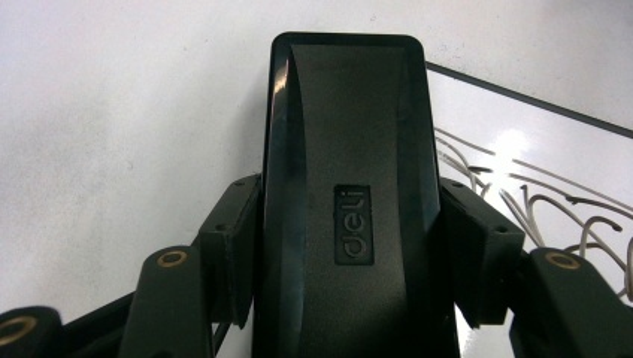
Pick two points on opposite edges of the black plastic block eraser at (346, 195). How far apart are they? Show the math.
Real span ≈ 4.3 cm
Endpoints: (264, 195), (438, 195)
Span in the image = 438 - 264 = 174 px
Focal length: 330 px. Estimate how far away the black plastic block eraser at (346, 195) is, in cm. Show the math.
Depth = focal length × real span / span in the image = 330 × 4.3 / 174 = 8.2 cm
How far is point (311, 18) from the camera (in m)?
0.149
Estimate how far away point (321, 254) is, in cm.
7.4
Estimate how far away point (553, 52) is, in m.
0.141
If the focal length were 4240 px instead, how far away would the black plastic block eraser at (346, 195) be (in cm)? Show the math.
Depth = focal length × real span / span in the image = 4240 × 4.3 / 174 = 104.8 cm
